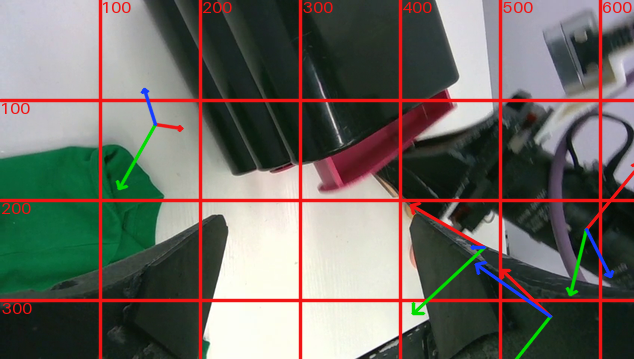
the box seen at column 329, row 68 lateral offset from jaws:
Right 0.007 m
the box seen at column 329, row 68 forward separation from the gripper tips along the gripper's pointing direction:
0.104 m
